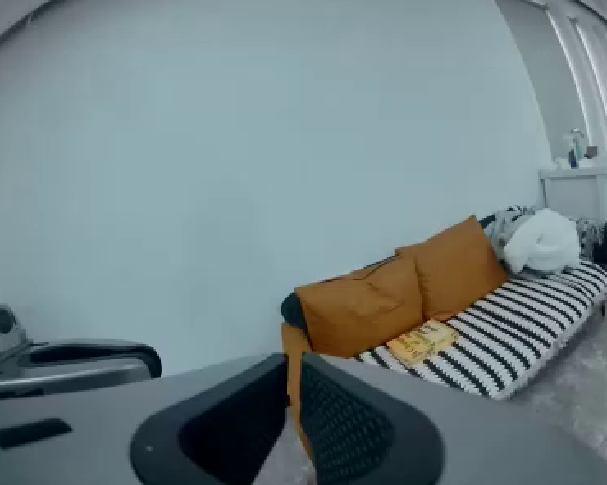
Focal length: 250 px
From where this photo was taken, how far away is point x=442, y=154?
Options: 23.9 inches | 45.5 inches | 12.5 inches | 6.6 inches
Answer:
45.5 inches
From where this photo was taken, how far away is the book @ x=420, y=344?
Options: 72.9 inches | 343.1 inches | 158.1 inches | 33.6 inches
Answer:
33.6 inches
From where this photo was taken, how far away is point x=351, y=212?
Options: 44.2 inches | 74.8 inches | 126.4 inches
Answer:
44.2 inches
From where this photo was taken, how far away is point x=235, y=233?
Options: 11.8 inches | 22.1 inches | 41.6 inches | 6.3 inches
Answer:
41.6 inches
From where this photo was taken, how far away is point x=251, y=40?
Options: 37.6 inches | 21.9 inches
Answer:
37.6 inches
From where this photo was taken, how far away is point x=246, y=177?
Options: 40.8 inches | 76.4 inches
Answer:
40.8 inches
